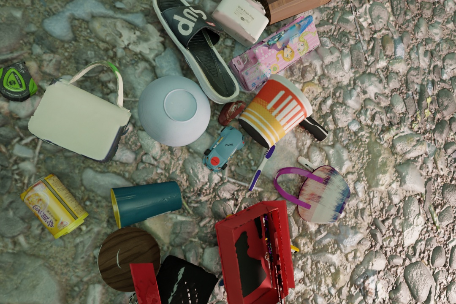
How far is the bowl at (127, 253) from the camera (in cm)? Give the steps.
Opposite edges: (129, 227), (129, 292)
Actual size across the view ~ 12.5 cm
Apparent size = 292 - 227 = 65 px
Focal length ~ 390 px
Depth = focal length * actual size / apparent size = 390 * 12.5 / 65 = 75.0 cm
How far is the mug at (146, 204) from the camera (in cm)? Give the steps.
Opposite edges: (113, 209), (181, 196)
Actual size across the view ~ 13.6 cm
Apparent size = sqrt((181 - 113)**2 + (209 - 196)**2) = 69 px
Depth = focal length * actual size / apparent size = 390 * 13.6 / 69 = 76.9 cm
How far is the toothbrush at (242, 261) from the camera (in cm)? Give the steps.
Opposite edges: (245, 238), (245, 292)
Actual size across the view ~ 11.8 cm
Apparent size = 292 - 238 = 54 px
Depth = focal length * actual size / apparent size = 390 * 11.8 / 54 = 85.2 cm
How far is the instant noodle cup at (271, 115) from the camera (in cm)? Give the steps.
Opposite edges: (299, 88), (251, 136)
Actual size across the view ~ 14.7 cm
Apparent size = sqrt((299 - 251)**2 + (136 - 88)**2) = 68 px
Depth = focal length * actual size / apparent size = 390 * 14.7 / 68 = 84.3 cm
